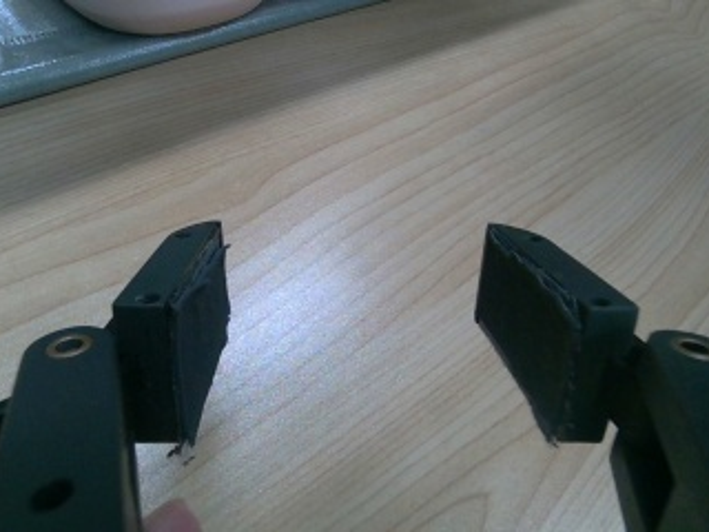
**Question:** The spot at (430, 169): more than 30 cm from the lens or not?
**Answer:** No.

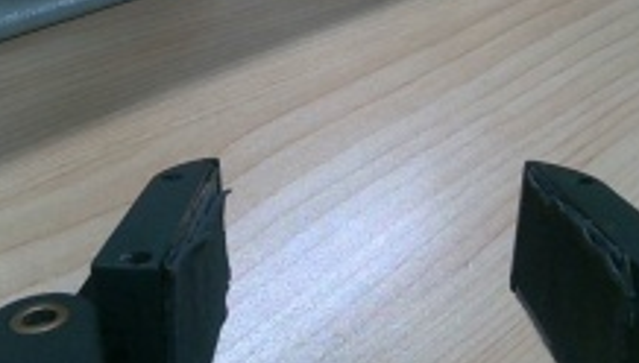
**Question:** The spot at (36, 229): more than 23 cm from the lens or not?
**Answer:** No.

